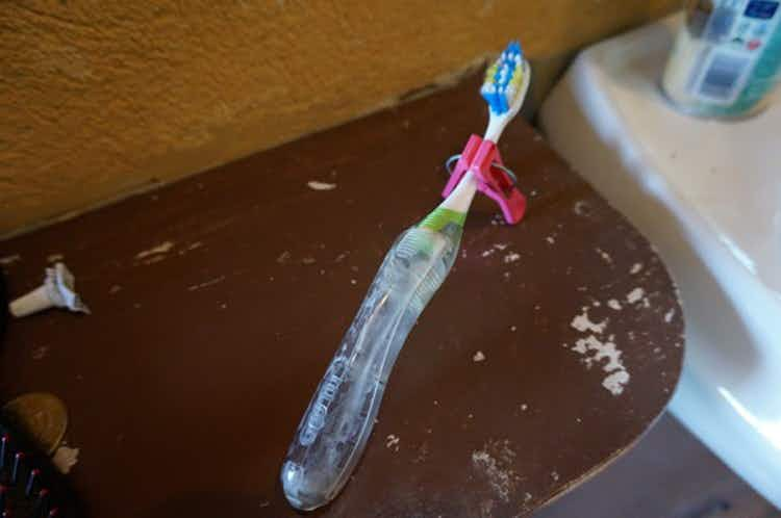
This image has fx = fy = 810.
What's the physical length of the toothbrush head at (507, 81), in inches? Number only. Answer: 1.1
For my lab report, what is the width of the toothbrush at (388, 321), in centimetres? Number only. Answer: 1.8
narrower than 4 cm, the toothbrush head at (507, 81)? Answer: Yes
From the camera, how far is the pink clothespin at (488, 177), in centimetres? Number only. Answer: 29.9
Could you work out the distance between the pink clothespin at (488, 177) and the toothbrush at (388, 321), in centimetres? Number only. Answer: 6.9
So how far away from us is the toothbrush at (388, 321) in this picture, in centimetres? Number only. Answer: 27.1
